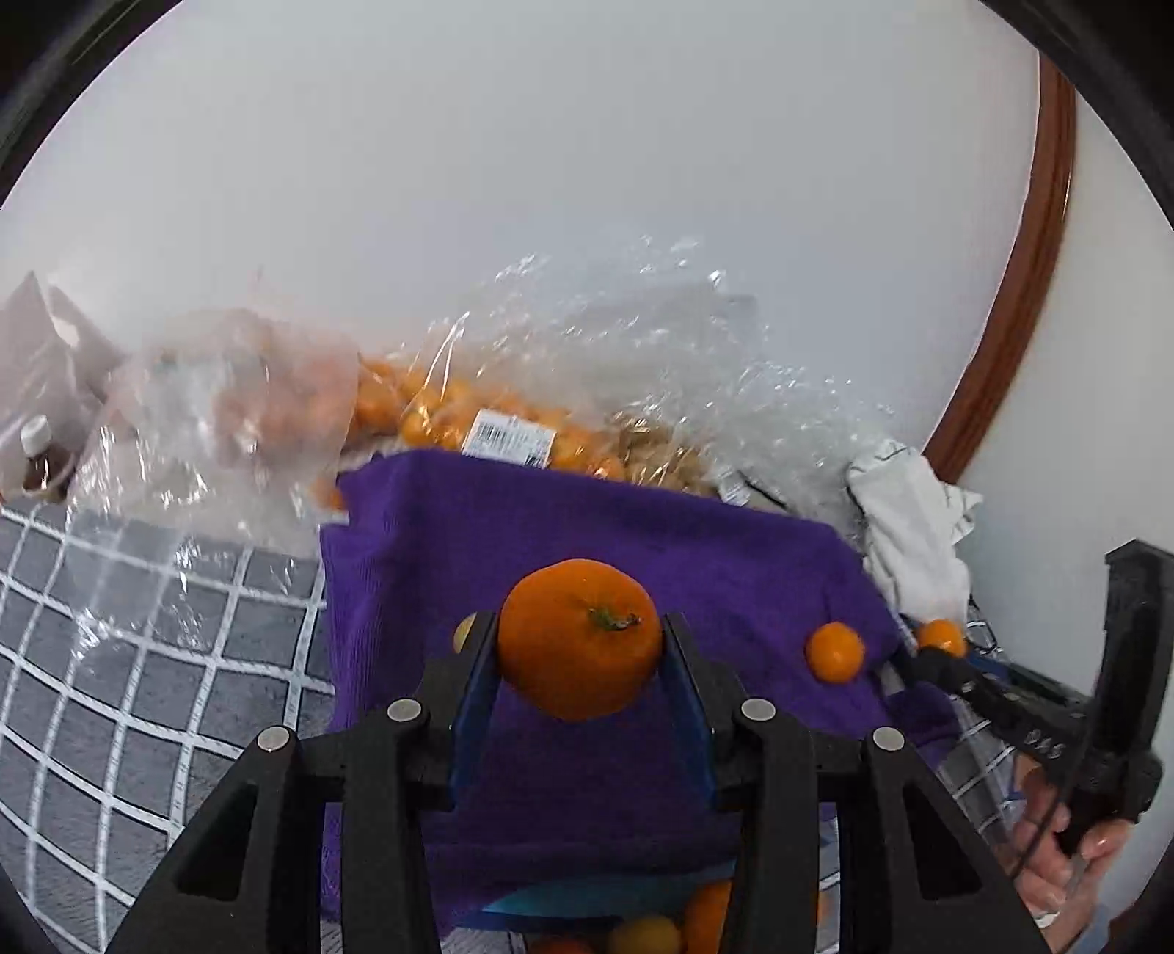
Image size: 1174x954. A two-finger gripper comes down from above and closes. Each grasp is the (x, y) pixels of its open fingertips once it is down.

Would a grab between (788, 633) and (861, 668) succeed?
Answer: Yes

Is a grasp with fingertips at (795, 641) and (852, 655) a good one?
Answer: Yes

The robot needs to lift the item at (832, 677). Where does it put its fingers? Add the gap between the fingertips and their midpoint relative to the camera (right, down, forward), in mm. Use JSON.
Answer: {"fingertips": [[798, 627], [856, 696]], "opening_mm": 62, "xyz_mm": [156, 95, 243]}

